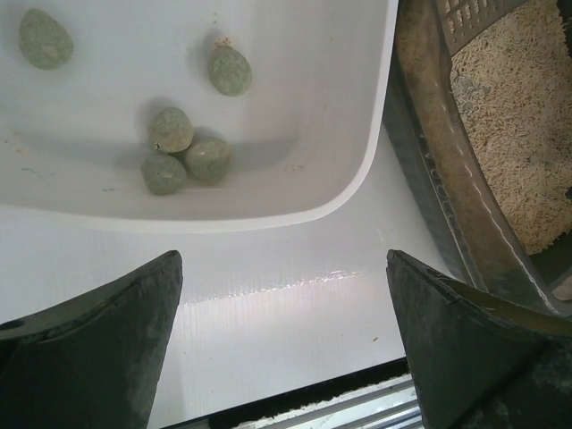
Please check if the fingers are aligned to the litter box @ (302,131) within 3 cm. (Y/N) N
